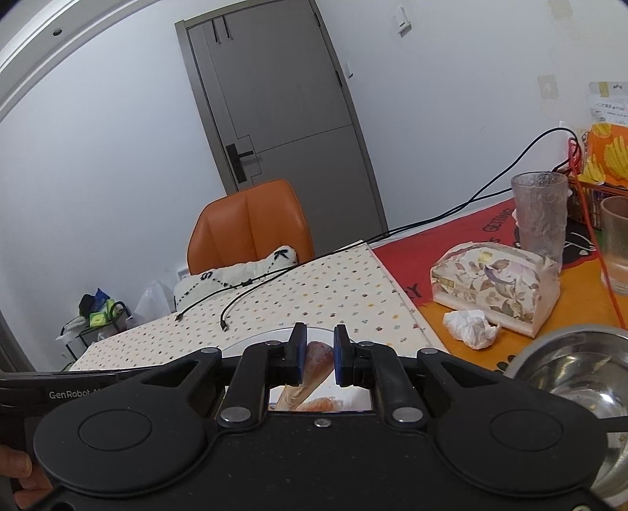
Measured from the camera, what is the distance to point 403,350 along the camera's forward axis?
0.278 m

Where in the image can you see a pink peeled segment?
[310, 370]

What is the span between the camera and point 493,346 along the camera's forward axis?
242 millimetres

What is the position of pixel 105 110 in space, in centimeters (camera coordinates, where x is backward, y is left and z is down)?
(-128.1, 136.8, -93.7)

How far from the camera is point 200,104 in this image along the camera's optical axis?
142.3cm

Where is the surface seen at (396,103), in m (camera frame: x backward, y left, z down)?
(-1.107, -0.313, -0.671)

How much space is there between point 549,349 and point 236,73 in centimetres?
182.1

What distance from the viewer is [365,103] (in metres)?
1.418

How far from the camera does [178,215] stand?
1.609 meters

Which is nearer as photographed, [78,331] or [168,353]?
[168,353]

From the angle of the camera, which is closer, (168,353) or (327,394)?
(327,394)

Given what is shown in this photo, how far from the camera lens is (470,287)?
278 millimetres

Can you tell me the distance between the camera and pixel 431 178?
1100mm

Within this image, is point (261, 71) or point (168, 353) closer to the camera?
point (168, 353)

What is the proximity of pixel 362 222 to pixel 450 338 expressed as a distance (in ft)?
5.223

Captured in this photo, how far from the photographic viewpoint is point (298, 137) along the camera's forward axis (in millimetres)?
1602

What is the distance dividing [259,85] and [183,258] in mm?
1144

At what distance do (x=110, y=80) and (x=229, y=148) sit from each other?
1.000m
